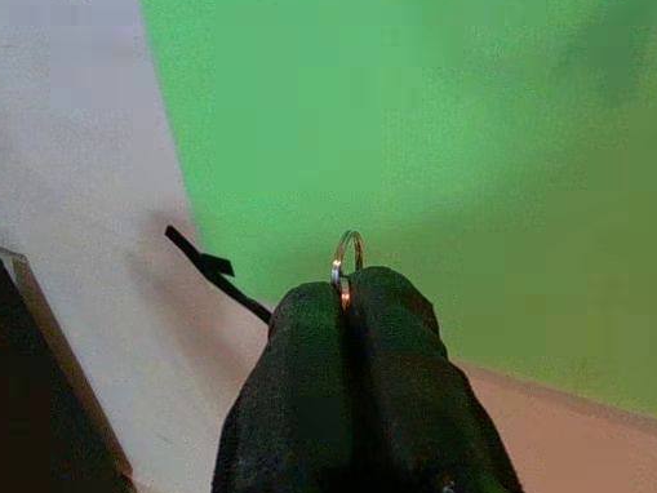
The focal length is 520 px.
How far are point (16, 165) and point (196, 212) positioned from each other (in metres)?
0.24

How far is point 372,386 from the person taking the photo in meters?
0.07

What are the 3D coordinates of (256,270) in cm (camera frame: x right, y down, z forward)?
(-5.6, 1.9, 40.0)

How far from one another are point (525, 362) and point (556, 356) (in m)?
0.02

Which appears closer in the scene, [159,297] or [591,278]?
[591,278]

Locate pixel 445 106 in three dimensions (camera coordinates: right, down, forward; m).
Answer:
(0.058, -0.070, 0.264)

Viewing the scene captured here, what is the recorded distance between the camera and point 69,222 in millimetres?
515

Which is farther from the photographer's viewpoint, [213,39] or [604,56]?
[213,39]

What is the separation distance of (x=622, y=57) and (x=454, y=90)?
0.230 ft

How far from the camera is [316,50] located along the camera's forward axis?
0.28m

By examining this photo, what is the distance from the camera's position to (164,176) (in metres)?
0.40

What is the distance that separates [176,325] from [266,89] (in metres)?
0.30

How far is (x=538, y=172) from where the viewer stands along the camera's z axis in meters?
0.26

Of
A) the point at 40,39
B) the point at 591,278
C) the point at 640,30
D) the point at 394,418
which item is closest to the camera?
the point at 394,418

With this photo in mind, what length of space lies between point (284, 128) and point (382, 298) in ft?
0.82

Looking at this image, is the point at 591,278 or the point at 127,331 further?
the point at 127,331

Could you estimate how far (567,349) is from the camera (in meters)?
0.31

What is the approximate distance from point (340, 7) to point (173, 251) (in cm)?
26.1

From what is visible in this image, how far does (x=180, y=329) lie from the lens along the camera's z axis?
520mm

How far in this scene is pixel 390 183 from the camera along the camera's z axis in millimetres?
304

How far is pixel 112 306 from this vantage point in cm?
57.2

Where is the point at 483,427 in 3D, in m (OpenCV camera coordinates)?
(0.018, 0.022, 0.063)

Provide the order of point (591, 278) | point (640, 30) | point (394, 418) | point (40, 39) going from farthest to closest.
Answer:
point (40, 39)
point (591, 278)
point (640, 30)
point (394, 418)
